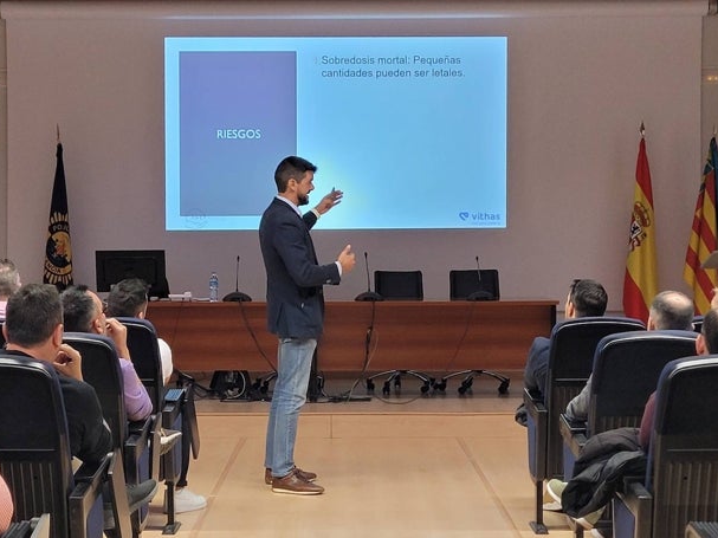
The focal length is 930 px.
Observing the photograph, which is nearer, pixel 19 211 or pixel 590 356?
pixel 590 356

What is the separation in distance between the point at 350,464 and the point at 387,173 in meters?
3.45

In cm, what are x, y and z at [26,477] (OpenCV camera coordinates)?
(-85, 53, 238)

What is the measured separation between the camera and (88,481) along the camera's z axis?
2520 mm

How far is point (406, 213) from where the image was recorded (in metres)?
8.09

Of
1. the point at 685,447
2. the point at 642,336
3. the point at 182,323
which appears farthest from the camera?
the point at 182,323

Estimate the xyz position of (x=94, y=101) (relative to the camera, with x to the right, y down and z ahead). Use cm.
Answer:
(-234, -149, 819)

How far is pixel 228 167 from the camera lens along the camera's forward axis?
26.2 ft

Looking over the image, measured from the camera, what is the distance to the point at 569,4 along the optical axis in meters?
8.09

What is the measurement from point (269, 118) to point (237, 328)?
6.39ft

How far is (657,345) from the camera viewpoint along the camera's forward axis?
2894 mm

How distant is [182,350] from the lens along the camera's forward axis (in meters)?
7.20

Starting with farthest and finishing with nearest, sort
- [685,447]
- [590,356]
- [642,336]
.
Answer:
[590,356]
[642,336]
[685,447]

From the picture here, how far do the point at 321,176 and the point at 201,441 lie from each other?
9.78 ft

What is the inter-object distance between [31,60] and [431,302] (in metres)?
4.14

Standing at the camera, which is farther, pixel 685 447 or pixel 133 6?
pixel 133 6

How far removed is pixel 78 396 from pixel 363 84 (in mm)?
5862

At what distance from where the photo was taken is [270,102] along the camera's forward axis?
7.99 meters

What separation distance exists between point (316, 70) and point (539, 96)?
6.52 feet

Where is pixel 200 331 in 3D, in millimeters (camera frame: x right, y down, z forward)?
(-1229, 486, 7185)

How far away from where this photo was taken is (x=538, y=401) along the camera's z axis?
3.80 meters

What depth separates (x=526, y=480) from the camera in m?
4.76
